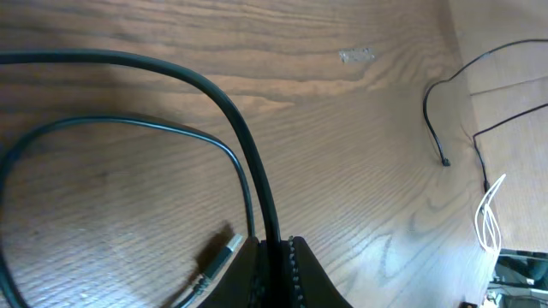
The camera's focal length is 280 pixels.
Q1. From this vantage point, how far off is the spot at pixel (485, 228)?
[A] 23.9 inches [B] 15.2 inches
A1. A

Q2. what is distance of the spot at pixel (224, 263) to the camera
[A] 7.2 inches [B] 4.1 inches
A2. A

Q3. Depth reading at the spot at pixel (341, 23)?
[A] 35.5 inches [B] 12.9 inches [C] 58.8 inches [D] 21.4 inches
A3. B

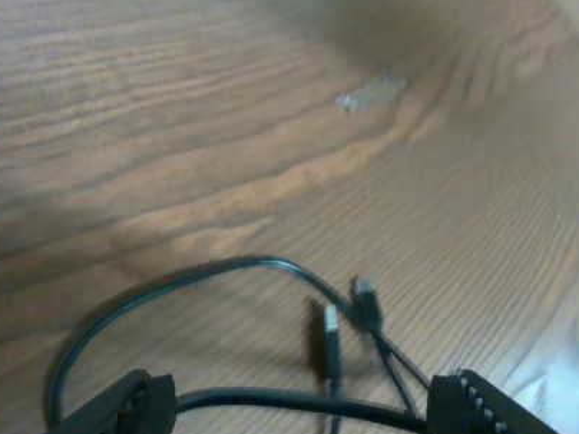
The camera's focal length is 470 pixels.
Q4. From this vantage point, how far off is the spot at pixel (116, 239)?
[A] 3.9 inches [B] 5.5 inches [C] 10.8 inches [D] 7.7 inches
A4. D

Q5. what is distance of the spot at pixel (230, 155) to the camera
[A] 2.1 inches [B] 4.5 inches [C] 9.6 inches [D] 1.0 inches
A5. C

Q6. Depth reading at the spot at pixel (102, 209)?
[A] 16.5 inches [B] 7.8 inches
A6. B

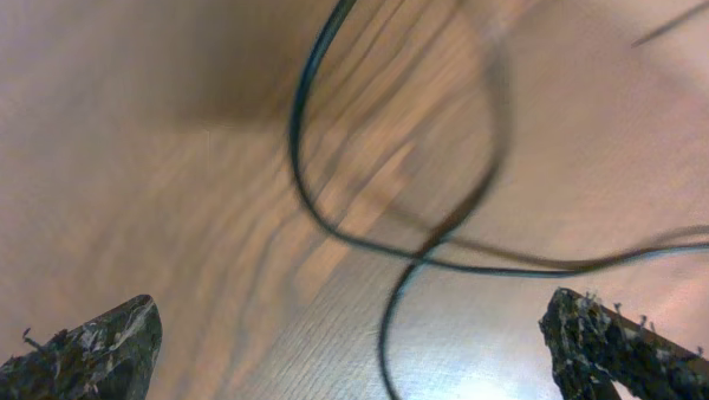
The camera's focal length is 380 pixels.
Q7. From this vantage point, how far off is the spot at pixel (377, 219)?
[A] 19.2 inches [B] 27.2 inches [C] 9.6 inches [D] 13.6 inches
A7. C

Q8. what is distance of the spot at pixel (240, 215) to the camera
[A] 9.5 inches [B] 4.8 inches
A8. A

Q9. Depth reading at the spot at pixel (317, 260)?
[A] 9.5 inches [B] 33.3 inches [C] 17.8 inches [D] 5.1 inches
A9. A

